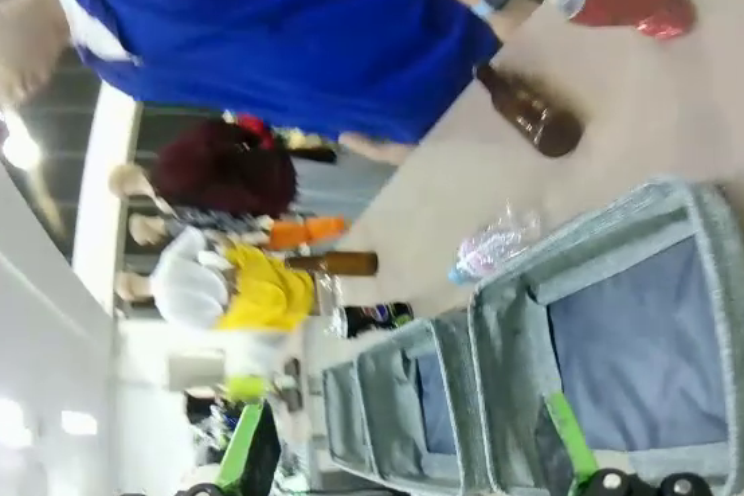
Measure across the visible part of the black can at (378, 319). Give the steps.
Actual size ≈ 13.8 cm
Opposite edges: (331, 323), (412, 317)
Size in the image = √((412 - 331)² + (323 - 317)²) = 81 px
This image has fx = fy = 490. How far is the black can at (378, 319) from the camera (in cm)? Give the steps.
Depth = focal length × actual size / size in the image = 490 × 13.8 / 81 = 83.5 cm
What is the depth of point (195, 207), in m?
1.978
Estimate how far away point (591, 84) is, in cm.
43.5
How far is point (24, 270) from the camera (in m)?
2.753
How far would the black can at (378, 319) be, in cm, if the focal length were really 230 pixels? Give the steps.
Depth = focal length × actual size / size in the image = 230 × 13.8 / 81 = 39.2 cm
